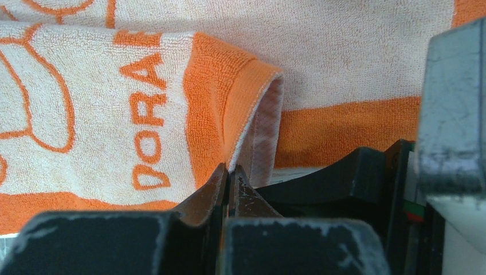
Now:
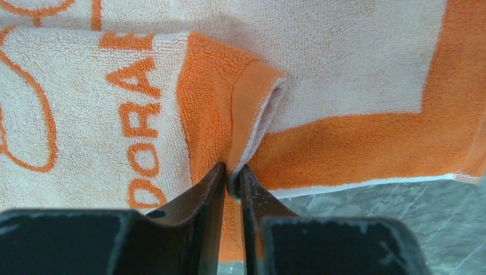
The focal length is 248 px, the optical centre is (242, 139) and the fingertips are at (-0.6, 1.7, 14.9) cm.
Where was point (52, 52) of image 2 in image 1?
[73, 47]
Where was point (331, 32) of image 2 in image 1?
[327, 25]
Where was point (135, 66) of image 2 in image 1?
[145, 60]
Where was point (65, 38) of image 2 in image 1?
[84, 34]
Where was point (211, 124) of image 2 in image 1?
[210, 117]
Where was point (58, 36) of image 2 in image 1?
[78, 33]
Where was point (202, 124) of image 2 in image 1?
[202, 117]
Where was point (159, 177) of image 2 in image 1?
[161, 163]
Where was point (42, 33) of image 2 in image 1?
[65, 30]
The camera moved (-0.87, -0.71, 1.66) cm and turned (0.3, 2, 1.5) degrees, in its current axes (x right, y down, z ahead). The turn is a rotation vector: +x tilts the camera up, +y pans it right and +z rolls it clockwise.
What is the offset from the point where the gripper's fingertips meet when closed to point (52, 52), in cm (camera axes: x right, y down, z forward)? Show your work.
Same point in image 1: (73, 47)
Lens distortion: small
Corrected for the turn = (73, 47) rotated by (-0.3, -2, -1.5) degrees = (58, 51)
Shift in x = 58 − 52 = 6 px, too small to triangulate
Depth ≈ 13.4 cm
Right of the camera ≈ -10.4 cm
Down from the camera ≈ -4.8 cm
Offset = (right, down, depth) − fingertips = (-10.4, -4.8, 13.4) − (-0.6, 1.7, 14.9) = (-9.8, -6.5, -1.5) cm
If I closed now, would that point be between the fingertips? no
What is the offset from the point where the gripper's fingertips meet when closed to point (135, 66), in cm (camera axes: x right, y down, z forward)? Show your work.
Same point in image 1: (145, 60)
Lens distortion: small
Corrected for the turn = (145, 60) rotated by (-0.3, -2, -1.5) degrees = (133, 63)
Shift in y = 63 − 66 = -3 px, too small to triangulate
Depth ≈ 13.7 cm
Right of the camera = (x − centre x) × depth / focal length = (135 − 242) × 13.7 / 248 = -5.9 cm
Down from the camera = (y − centre y) × depth / focal length = (66 − 139) × 13.7 / 248 = -4.0 cm
Offset = (right, down, depth) − fingertips = (-5.9, -4.0, 13.7) − (-0.6, 1.7, 14.9) = (-5.3, -5.7, -1.2) cm
If I closed now, would that point be between the fingertips? no
